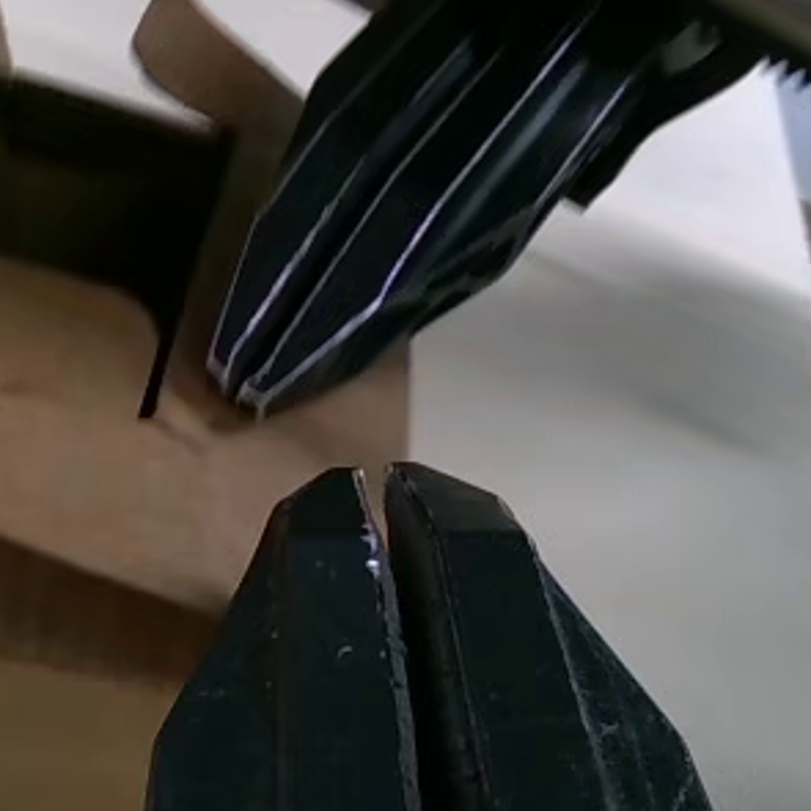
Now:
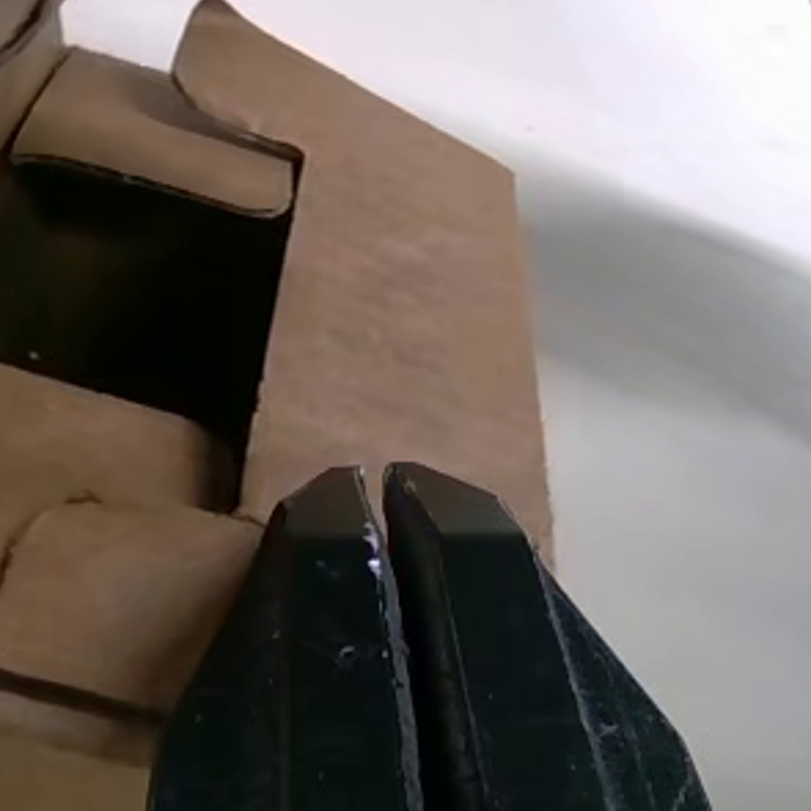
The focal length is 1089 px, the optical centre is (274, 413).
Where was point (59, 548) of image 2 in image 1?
moved
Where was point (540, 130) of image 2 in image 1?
hidden
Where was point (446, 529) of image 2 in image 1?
on the gripper
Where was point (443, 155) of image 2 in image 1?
hidden
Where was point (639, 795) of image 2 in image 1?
on the gripper
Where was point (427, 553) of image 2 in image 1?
on the gripper
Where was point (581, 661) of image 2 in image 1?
on the gripper
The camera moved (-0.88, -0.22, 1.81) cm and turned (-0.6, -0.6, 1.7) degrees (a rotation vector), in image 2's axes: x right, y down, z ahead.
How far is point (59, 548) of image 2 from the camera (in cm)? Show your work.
Same point in image 1: it moved, so can't triangulate
Depth ≈ 9.4 cm
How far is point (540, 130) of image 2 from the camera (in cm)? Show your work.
Same point in image 1: hidden, so can't triangulate
Depth ≈ 31.5 cm
